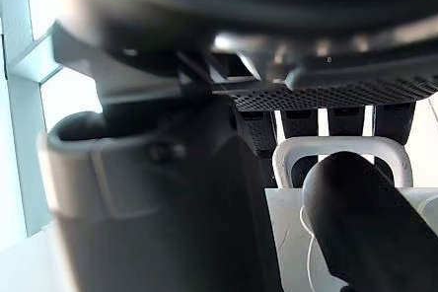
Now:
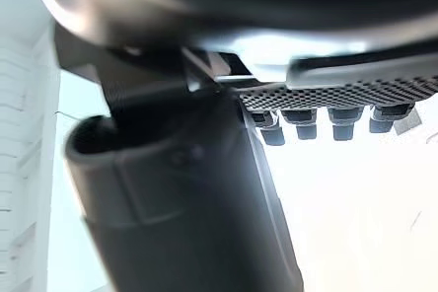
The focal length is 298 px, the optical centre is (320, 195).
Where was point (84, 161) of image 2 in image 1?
on the gripper
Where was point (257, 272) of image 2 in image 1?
on the gripper
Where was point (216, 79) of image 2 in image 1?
on the gripper
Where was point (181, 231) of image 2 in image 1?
on the gripper
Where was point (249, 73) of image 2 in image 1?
on the gripper
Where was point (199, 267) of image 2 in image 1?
on the gripper
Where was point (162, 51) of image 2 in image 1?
on the gripper
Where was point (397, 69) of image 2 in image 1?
on the gripper
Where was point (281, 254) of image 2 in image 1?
on the gripper
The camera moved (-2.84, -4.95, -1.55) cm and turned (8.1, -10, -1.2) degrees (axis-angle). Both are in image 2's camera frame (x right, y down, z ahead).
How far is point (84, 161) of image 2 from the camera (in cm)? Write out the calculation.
Same point in image 1: it moves with the camera, so can't triangulate
Depth ~ 4.5 cm
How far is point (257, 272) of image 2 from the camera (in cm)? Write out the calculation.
Same point in image 1: it moves with the camera, so can't triangulate
Depth ~ 5.9 cm
